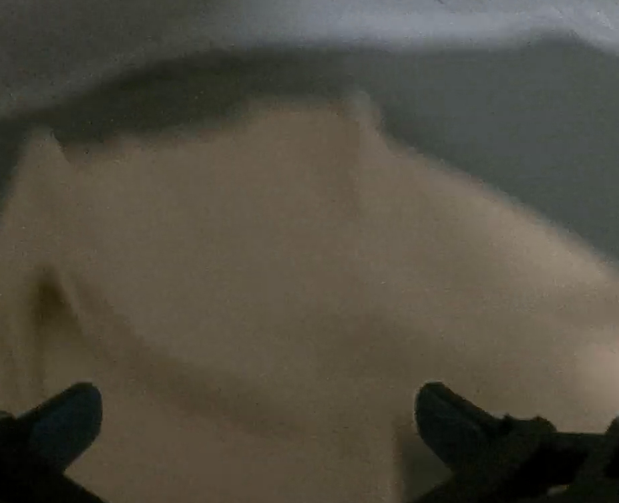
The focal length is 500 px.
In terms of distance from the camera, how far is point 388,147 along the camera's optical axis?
0.312 metres

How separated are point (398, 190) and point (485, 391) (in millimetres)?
128

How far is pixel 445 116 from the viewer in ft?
1.112

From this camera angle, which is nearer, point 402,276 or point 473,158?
point 402,276

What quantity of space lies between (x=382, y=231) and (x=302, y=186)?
61mm

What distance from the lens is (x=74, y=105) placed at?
434 mm

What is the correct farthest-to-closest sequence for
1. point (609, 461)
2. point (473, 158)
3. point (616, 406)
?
point (473, 158), point (616, 406), point (609, 461)

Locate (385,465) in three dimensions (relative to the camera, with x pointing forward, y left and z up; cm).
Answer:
(18.7, -3.2, -8.6)

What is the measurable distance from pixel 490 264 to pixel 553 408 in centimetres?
8.0

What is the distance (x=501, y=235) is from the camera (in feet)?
0.825

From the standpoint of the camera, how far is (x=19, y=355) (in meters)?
0.238

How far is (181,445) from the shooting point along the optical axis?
20.1 centimetres

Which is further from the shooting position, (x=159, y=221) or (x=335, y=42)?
(x=335, y=42)

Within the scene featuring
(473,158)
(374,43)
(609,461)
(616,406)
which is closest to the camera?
(609,461)

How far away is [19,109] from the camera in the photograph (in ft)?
1.464

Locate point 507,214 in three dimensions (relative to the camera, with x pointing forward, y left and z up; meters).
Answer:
(0.263, -0.111, 0.021)

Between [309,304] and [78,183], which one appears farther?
[78,183]

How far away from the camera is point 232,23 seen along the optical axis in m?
0.403

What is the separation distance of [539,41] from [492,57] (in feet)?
0.207

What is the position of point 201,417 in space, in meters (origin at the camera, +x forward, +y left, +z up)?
(0.209, 0.047, -0.074)

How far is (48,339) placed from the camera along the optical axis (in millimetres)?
244

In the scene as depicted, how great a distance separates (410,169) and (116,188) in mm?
195

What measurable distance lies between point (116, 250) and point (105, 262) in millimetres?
10
